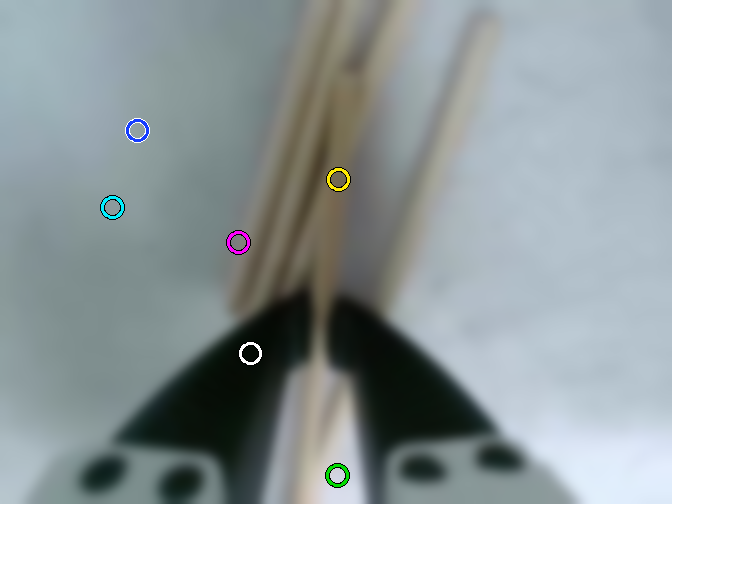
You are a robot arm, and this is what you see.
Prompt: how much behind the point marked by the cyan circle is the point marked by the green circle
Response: 33 mm

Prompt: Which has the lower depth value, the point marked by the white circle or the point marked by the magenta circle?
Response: the point marked by the white circle

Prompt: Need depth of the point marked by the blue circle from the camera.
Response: 116 mm

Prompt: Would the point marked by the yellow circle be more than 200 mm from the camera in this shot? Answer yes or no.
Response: no

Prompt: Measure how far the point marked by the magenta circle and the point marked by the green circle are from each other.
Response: 85 mm

